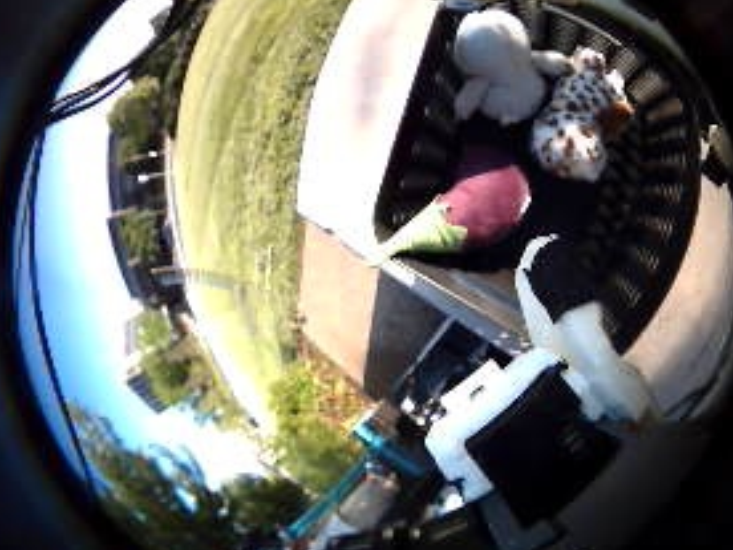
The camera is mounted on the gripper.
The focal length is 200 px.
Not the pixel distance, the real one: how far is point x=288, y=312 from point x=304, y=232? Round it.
1.0 meters
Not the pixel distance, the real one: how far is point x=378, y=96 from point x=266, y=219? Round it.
1.7 meters
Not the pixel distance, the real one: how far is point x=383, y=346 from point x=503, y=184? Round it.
1.3 meters
